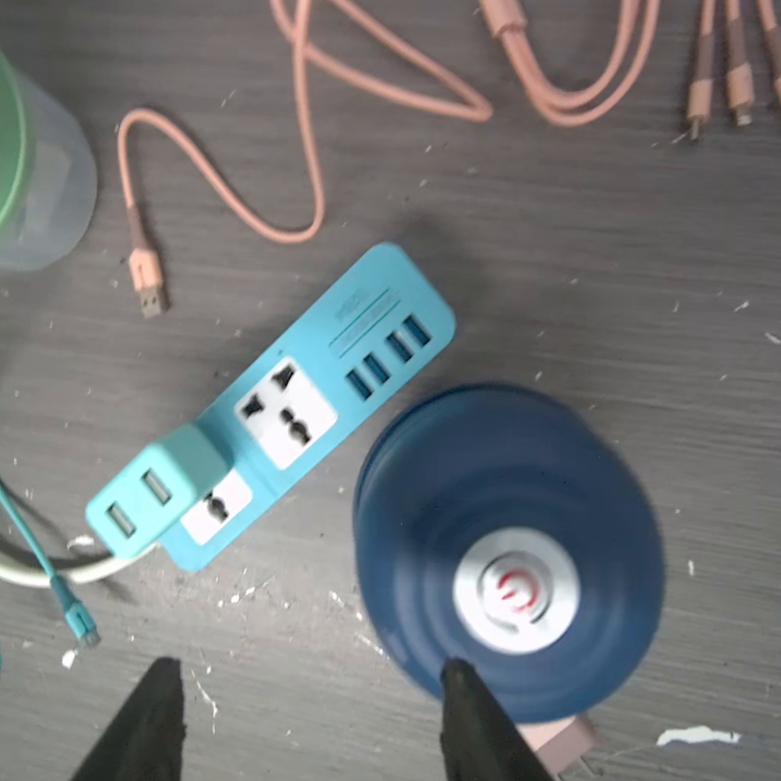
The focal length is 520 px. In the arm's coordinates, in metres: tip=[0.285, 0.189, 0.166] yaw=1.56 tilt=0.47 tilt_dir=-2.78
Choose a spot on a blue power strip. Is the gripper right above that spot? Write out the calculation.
Blue power strip: pixel (371, 334)
Going straight down, the gripper lands at: (370, 581)
Error right in the image ≈ -0.009 m
Error up in the image ≈ 0.067 m
Image right, in the arm's axes = (cos(yaw), sin(yaw)) = (cos(1.56), sin(1.56)) = (0.011, 1.000)
Image up, in the arm's axes = (-sin(yaw), cos(yaw)) = (-1.000, 0.011)
Move = error right × image right + error up × image up = -0.009 × (0.011, 1.000) + 0.067 × (-1.000, 0.011) = (-0.067, -0.008) m
Target = tip + move = (0.285, 0.189) + (-0.067, -0.008) = (0.218, 0.181) m
Distance to move = √((-0.067)² + (-0.008)²) = 0.067 m
Lined up (within 0.02 m)? 0.067 ≥ 0.02, so no
